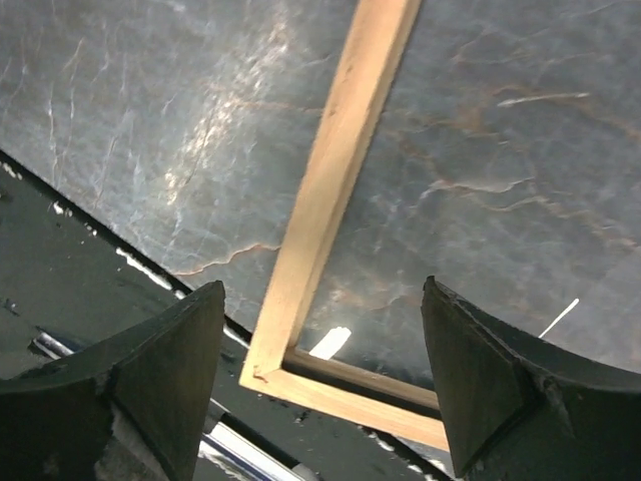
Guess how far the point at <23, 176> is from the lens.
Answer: around 19.3 cm
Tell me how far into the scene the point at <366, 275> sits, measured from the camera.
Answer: around 19.4 cm
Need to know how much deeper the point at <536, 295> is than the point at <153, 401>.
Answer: around 10.5 cm
